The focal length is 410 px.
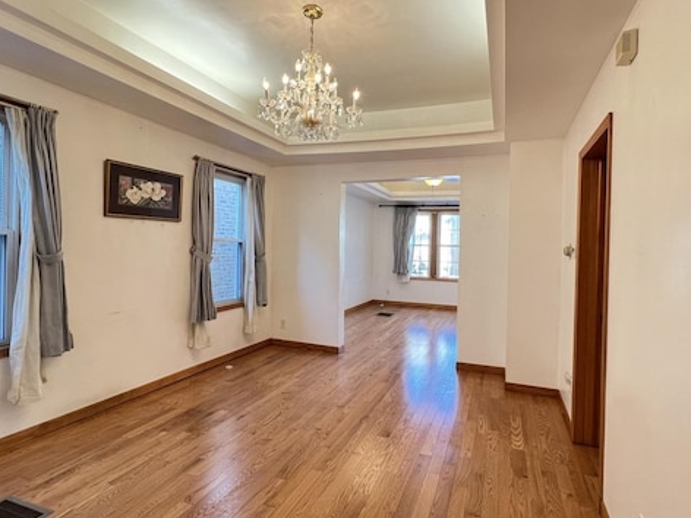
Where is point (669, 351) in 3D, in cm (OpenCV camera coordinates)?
(108, 31, 132)

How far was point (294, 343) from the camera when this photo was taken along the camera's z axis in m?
5.22

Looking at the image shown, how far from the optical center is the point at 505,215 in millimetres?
4129

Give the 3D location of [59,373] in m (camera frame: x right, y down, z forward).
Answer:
(-1.95, 0.78, 3.00)

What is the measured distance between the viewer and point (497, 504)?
2.14 meters

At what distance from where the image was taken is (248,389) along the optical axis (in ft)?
12.4

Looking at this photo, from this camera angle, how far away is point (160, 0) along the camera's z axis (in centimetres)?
259

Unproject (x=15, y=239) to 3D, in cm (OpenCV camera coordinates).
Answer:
(-206, -13, 276)

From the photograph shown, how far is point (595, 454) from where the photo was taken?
102 inches

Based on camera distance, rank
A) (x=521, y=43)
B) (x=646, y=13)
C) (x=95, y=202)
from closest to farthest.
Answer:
(x=646, y=13) → (x=521, y=43) → (x=95, y=202)

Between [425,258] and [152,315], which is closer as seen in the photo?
[152,315]

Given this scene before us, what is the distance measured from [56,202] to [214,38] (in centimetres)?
154

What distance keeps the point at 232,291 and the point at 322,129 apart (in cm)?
248

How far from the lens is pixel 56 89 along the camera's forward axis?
2.90m

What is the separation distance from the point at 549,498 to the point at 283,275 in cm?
376

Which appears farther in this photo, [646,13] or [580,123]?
[580,123]

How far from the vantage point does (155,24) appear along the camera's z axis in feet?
9.37

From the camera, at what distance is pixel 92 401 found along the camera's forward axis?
324 centimetres

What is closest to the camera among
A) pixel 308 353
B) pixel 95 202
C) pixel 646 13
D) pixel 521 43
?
pixel 646 13

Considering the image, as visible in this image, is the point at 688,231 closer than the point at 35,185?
Yes

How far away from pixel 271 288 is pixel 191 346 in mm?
1428

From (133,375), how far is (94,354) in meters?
0.41

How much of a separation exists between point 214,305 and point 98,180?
159 cm
